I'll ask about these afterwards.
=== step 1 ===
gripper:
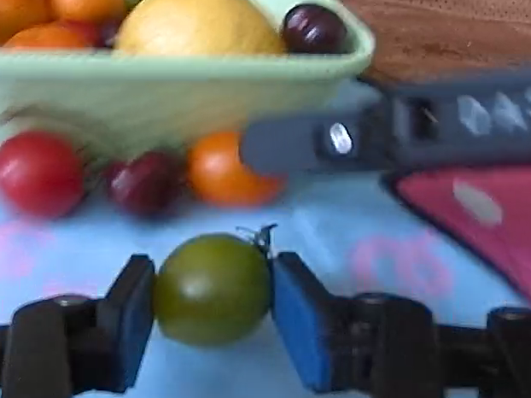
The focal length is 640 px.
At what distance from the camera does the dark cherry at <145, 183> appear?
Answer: 19.6 cm
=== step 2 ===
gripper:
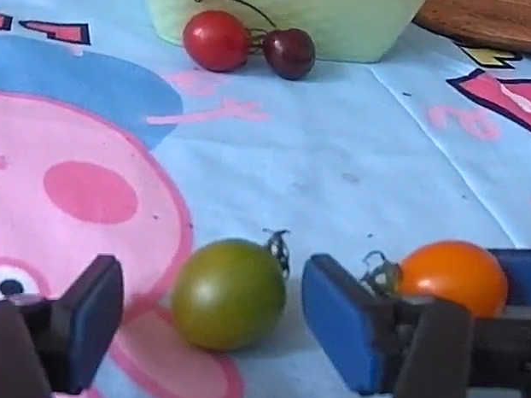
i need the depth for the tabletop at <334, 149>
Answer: 25.1 cm
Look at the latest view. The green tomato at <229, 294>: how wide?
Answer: 2.8 cm
